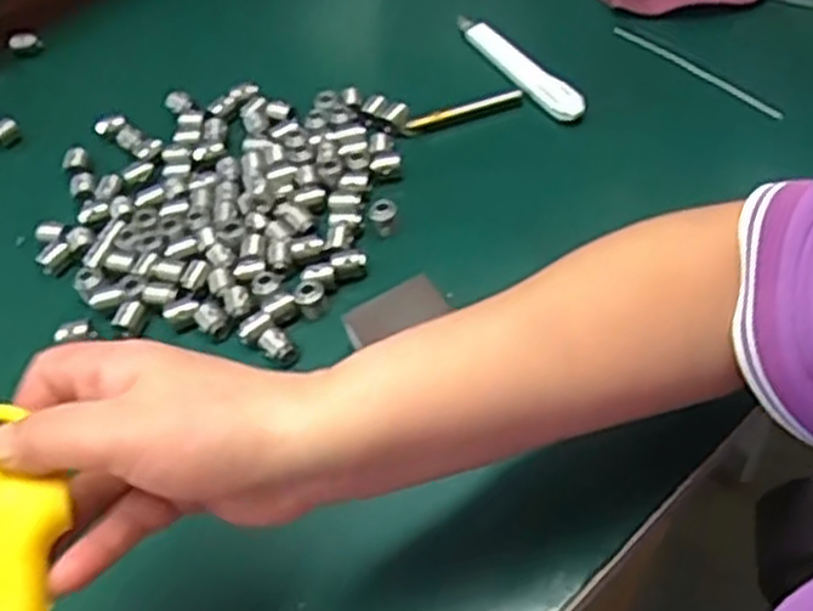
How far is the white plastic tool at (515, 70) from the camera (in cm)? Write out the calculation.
Opposite edges: (458, 23), (582, 117)
True span parallel to the image plane: about 10.7 cm
Span in the image = sqrt((582 - 458)^2 + (117 - 23)^2) = 156 px
Focal length: about 890 px
Depth = focal length * true span / span in the image = 890 * 10.7 / 156 = 61.0 cm
